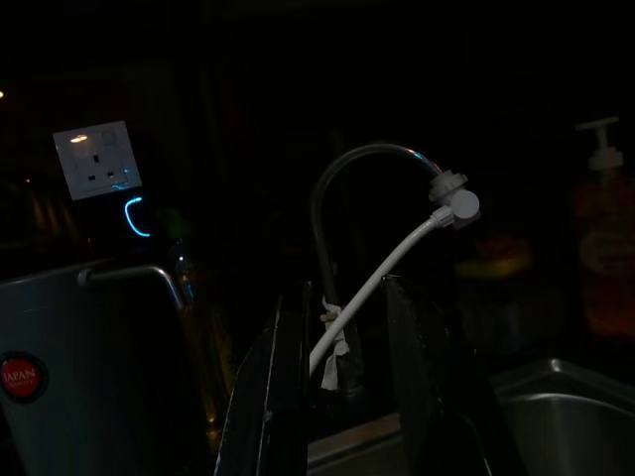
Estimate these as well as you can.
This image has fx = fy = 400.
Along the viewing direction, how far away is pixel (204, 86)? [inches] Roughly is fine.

~20 in

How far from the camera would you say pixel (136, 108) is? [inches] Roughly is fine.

~19 in

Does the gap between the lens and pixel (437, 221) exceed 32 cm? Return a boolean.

true

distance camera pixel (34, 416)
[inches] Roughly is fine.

~14 in

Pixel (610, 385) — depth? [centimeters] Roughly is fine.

~45 cm

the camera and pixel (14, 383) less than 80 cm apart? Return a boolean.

true

